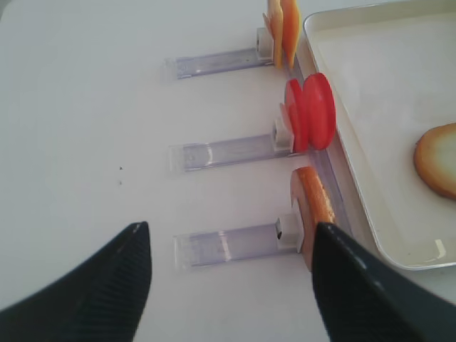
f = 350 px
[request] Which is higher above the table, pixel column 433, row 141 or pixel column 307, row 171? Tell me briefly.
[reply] Pixel column 307, row 171 is higher.
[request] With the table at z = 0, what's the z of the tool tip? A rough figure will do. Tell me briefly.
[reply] The drop is 25 cm.
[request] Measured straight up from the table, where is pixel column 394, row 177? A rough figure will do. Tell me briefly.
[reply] It's 0 cm up.
